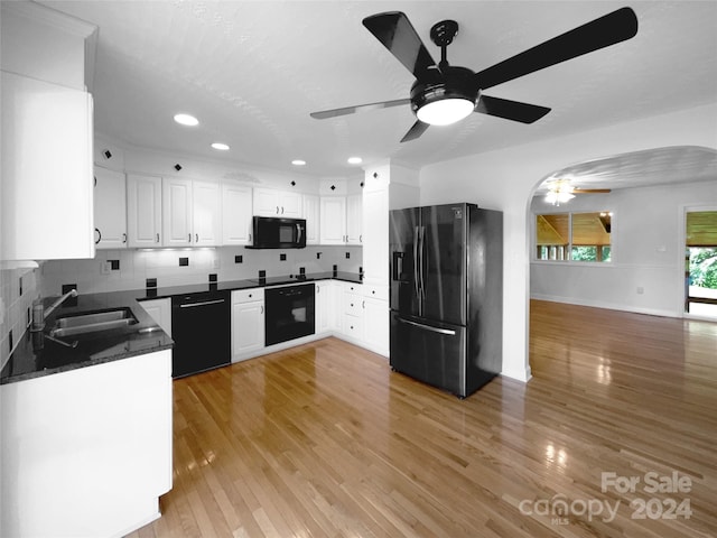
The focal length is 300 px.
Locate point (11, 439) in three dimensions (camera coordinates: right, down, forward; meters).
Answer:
(-1.43, 0.71, 1.26)

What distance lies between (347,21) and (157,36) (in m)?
0.96

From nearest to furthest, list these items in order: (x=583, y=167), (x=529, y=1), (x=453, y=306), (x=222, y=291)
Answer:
(x=529, y=1), (x=453, y=306), (x=222, y=291), (x=583, y=167)

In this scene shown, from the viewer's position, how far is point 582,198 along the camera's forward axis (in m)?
6.83

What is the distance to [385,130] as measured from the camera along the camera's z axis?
2.74 m

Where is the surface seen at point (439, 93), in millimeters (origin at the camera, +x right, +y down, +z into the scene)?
(343, -739, 1283)

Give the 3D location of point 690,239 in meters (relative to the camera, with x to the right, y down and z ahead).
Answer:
(6.29, -0.56, 5.76)

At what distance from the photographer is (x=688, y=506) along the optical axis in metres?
1.71

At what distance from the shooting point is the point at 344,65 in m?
1.75

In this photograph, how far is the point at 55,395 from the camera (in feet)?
4.40

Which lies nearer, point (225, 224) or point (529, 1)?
point (529, 1)

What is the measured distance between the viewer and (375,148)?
3250 millimetres

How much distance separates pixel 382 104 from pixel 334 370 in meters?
2.82

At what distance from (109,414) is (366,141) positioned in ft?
9.29

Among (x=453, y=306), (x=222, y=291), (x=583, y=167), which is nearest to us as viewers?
(x=453, y=306)

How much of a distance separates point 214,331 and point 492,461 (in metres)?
2.94

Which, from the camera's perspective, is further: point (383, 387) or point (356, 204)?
point (356, 204)

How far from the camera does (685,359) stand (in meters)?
3.78

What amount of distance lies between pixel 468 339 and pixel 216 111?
114 inches

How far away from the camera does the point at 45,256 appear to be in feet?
4.47

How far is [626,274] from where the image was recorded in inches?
248

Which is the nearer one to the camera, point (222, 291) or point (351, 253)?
point (222, 291)

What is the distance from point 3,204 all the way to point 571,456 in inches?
135
